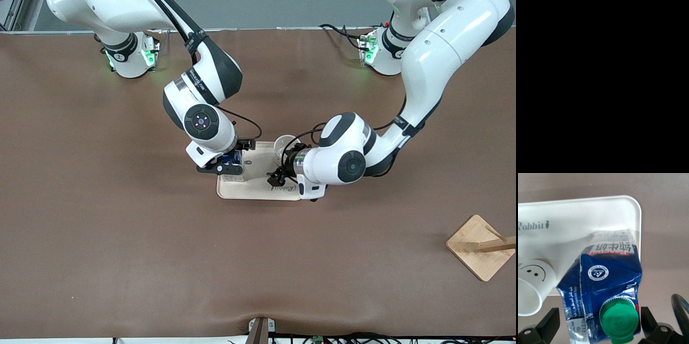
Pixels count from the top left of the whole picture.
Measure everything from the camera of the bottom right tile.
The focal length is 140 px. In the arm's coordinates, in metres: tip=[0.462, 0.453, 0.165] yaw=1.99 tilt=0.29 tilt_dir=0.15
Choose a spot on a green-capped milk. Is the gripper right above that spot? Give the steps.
Green-capped milk: at (605, 280)
Spot straight below the gripper: (609, 257)
Error right in the image ≈ 0.010 m, ignoring height (the point only appears left of the landing spot because of the viewpoint)
Error up in the image ≈ 0.061 m, ignoring height (the point only appears below the landing spot because of the viewpoint)
Image right, in the arm's axes = (cos(yaw), sin(yaw)) = (cos(1.99), sin(1.99)) = (-0.407, 0.913)
Image up, in the arm's axes = (-sin(yaw), cos(yaw)) = (-0.913, -0.407)
Move = error right × image right + error up × image up = 0.010 × (-0.407, 0.913) + 0.061 × (-0.913, -0.407) = (-0.060, -0.016) m
Goal = tip + move = (0.462, 0.453) + (-0.060, -0.016) = (0.402, 0.437) m
Length of the move = √((-0.060)² + (-0.016)²) = 0.062 m
Lined up (within 0.02 m)? 0.062 ≥ 0.02, so no
